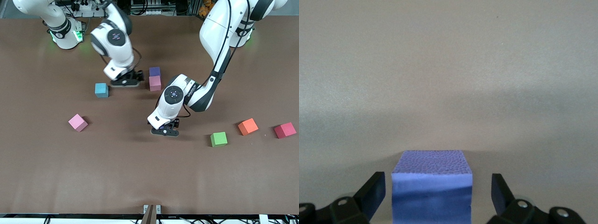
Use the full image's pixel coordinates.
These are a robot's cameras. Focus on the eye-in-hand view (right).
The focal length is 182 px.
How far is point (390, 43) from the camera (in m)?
0.175
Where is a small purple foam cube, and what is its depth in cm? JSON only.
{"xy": [432, 184], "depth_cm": 12.7}
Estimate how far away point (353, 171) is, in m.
0.181
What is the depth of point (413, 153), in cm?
17.5
